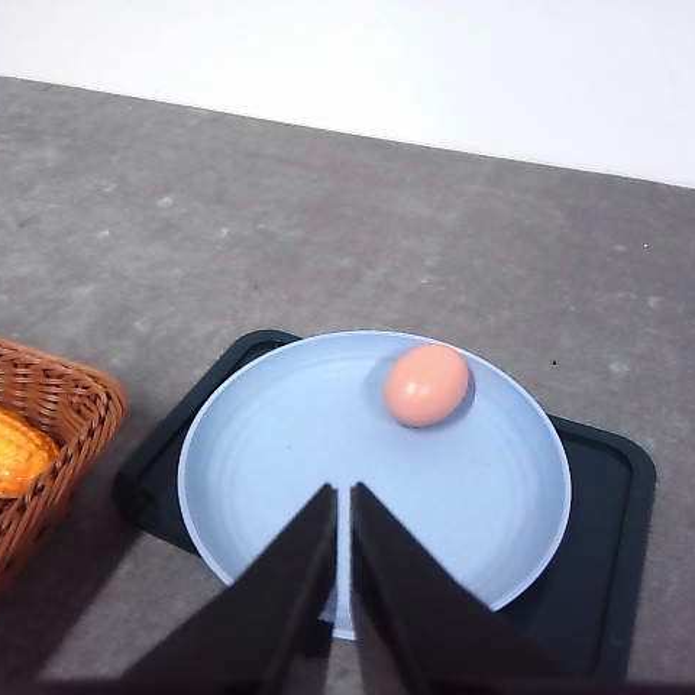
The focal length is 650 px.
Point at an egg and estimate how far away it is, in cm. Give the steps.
Location: (426, 382)
Opposite edges: (394, 416), (458, 353)
Size in pixels = sqrt((458 - 394)^2 + (416 - 353)^2) = 90 px
True size ≈ 5.3 cm
Distance = focal length * true size / size in pixels = 650 * 5.3 / 90 = 38.3 cm
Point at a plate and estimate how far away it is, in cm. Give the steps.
Location: (475, 484)
Opposite edges: (184, 445), (570, 483)
Size in pixels = sqrt((570 - 184)^2 + (483 - 445)^2) = 388 px
True size ≈ 19.8 cm
Distance = focal length * true size / size in pixels = 650 * 19.8 / 388 = 33.2 cm
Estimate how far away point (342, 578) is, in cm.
10.7
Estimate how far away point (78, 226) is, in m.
0.58
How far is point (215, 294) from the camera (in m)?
0.50
